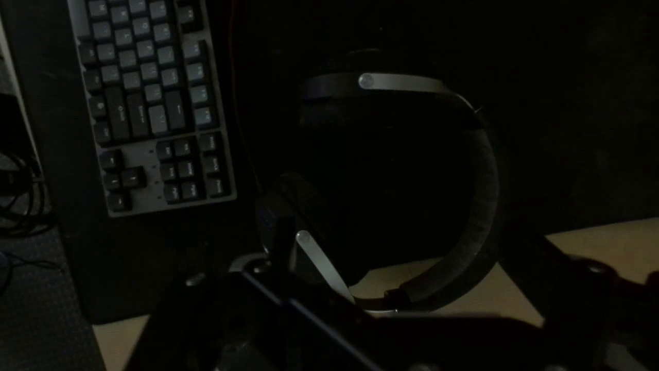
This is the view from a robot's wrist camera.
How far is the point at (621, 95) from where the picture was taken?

33.3 centimeters

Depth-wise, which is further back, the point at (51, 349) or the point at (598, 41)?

the point at (51, 349)

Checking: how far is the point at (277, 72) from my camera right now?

34.7 centimeters

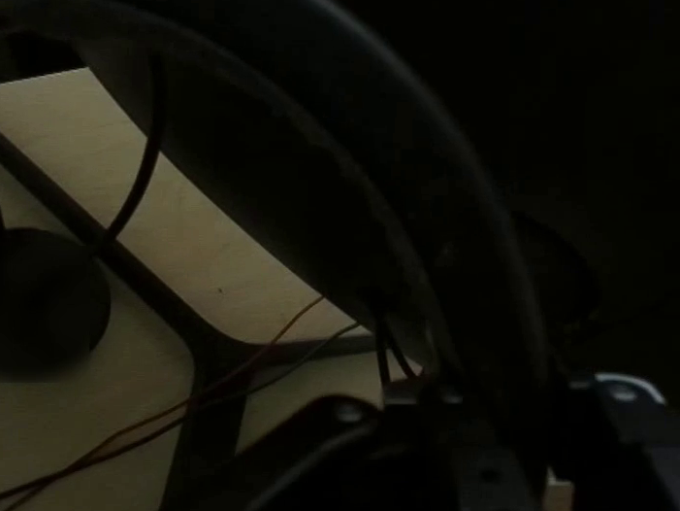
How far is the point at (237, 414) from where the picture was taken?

62.4 centimeters

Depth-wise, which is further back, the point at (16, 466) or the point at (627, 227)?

the point at (16, 466)

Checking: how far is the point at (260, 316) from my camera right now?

68.9 centimeters

